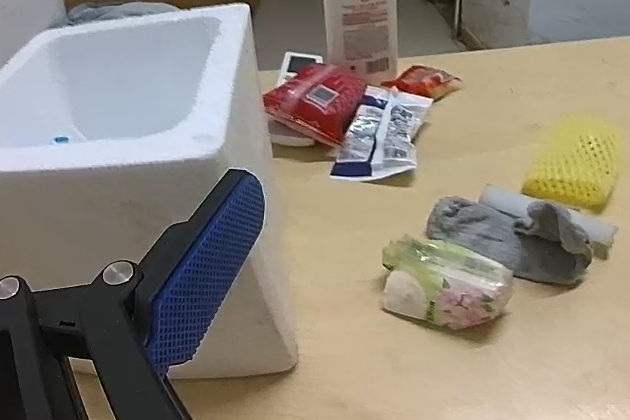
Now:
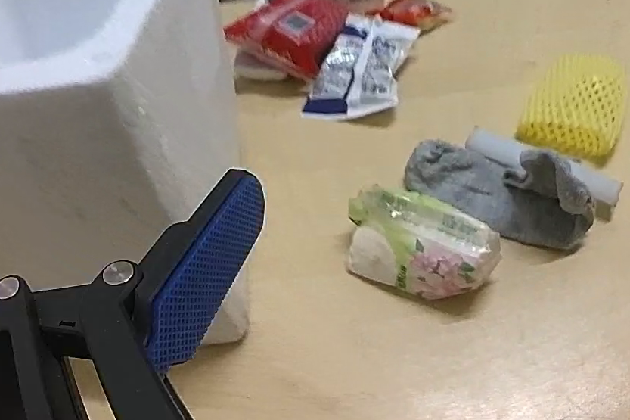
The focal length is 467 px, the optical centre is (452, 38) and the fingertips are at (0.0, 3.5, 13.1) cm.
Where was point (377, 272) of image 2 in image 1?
[409, 308]
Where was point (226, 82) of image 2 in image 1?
[268, 151]
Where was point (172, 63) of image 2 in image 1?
[244, 142]
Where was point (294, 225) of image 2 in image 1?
[334, 272]
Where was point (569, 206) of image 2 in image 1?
[570, 246]
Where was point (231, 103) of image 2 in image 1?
[270, 168]
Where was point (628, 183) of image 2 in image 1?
[622, 226]
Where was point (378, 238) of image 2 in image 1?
[410, 279]
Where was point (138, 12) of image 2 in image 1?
[221, 99]
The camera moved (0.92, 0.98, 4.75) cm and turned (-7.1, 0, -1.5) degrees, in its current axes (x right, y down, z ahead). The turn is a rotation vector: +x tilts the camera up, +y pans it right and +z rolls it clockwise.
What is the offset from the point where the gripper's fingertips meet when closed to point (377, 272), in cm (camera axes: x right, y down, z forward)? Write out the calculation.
Match in image 1: (409, 308)
Lens distortion: too large to triangulate
Estimated depth ≈ 21.8 cm
Right of the camera ≈ -3.9 cm
Down from the camera ≈ 12.1 cm
Offset = (right, down, depth) − fingertips = (-3.9, 12.1, 21.8) − (0.0, 3.5, 13.1) = (-3.9, 8.6, 8.7) cm
Would the fingertips close on that exact spot? no
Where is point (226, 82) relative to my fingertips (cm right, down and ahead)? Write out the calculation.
Match in image 1: (268, 151)
Lens distortion: too large to triangulate
Estimated depth ≈ 27.0 cm
Right of the camera ≈ -14.3 cm
Down from the camera ≈ 2.8 cm
Offset = (right, down, depth) − fingertips = (-14.3, 2.8, 27.0) − (0.0, 3.5, 13.1) = (-14.3, -0.7, 13.9) cm
Would the fingertips close on that exact spot? no
